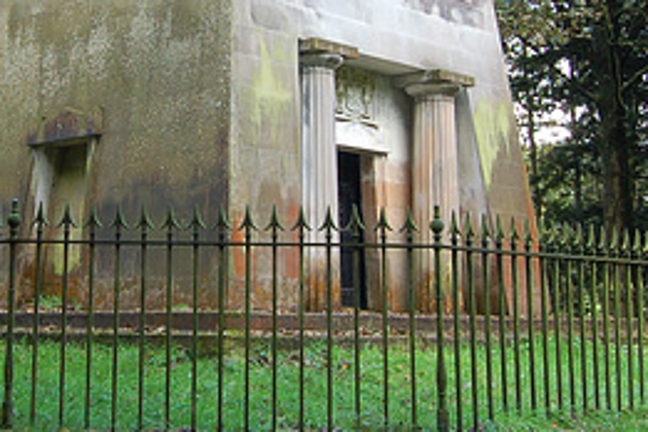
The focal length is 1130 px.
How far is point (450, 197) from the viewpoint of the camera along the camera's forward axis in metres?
13.9

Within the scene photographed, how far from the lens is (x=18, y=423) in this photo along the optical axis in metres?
7.15

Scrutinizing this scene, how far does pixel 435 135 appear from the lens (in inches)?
555

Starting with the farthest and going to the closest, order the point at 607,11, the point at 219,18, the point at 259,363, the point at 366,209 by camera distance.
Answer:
the point at 607,11, the point at 366,209, the point at 219,18, the point at 259,363

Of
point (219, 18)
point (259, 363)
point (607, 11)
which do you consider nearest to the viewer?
point (259, 363)

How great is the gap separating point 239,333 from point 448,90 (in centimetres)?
526

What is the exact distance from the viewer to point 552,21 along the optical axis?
63.3 ft

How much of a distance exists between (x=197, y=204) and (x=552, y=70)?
47.9ft

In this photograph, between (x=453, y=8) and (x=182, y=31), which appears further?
(x=453, y=8)

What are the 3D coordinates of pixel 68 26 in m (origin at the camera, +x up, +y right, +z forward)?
(2.29, -3.09, 13.26)

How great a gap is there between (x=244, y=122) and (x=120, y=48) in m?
2.13

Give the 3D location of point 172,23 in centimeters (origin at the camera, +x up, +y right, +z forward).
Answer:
(211, -166, 1213)

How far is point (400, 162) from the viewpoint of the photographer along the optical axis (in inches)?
561

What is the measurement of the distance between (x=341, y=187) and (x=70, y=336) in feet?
14.8

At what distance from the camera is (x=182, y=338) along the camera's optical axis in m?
10.2

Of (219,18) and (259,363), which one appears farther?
(219,18)

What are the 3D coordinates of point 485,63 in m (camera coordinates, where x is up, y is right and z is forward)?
(2.03, 2.11, 15.05)

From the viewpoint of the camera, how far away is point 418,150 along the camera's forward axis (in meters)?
14.1

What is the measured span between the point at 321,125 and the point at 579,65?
13257 mm

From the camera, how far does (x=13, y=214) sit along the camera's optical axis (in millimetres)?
6812

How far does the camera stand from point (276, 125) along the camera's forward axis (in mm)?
11796

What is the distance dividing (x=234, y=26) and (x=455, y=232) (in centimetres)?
482
